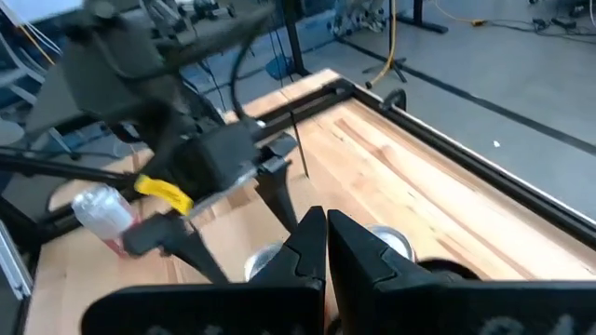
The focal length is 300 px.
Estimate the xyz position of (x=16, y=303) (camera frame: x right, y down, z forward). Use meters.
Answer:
(-0.472, 0.224, 0.492)

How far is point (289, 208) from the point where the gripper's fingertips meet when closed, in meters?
0.208

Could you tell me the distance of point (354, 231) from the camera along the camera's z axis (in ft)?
0.276

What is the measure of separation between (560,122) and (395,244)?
6.903 ft

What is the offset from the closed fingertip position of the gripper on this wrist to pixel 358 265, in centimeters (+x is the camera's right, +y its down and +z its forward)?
(0.2, 0.3, -4.3)

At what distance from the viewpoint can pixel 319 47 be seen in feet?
10.885

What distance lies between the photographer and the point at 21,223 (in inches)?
21.64

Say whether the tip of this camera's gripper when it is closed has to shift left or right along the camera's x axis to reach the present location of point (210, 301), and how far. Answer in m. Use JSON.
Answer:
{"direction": "left", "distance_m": 0.021}

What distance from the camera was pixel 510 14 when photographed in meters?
2.953

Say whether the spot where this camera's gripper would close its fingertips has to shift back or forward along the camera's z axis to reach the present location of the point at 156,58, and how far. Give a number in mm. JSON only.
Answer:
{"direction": "forward", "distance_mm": 109}

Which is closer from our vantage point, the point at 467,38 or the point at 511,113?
the point at 511,113

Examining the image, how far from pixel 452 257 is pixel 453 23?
3.402m

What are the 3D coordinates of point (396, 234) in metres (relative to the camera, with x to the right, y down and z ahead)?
(0.080, 0.059, 0.263)

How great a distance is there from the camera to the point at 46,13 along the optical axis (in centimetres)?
261.9

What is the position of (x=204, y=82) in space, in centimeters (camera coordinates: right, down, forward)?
(-100.8, -86.2, 305.0)

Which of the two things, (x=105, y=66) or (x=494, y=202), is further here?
(x=494, y=202)

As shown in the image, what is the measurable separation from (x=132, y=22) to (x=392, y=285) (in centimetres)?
24.8

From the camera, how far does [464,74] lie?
7.695 feet

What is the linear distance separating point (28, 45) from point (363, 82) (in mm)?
2941

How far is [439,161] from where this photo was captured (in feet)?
1.775

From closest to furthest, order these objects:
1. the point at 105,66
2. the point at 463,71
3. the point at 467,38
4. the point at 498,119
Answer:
the point at 105,66 < the point at 498,119 < the point at 463,71 < the point at 467,38

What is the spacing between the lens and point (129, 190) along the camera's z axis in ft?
2.013

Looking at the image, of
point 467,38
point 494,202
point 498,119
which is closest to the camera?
point 494,202

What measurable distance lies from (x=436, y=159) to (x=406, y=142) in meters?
0.070

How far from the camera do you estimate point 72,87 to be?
0.202m

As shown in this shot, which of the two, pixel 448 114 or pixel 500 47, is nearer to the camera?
pixel 448 114

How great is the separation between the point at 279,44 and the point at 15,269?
10.063 ft
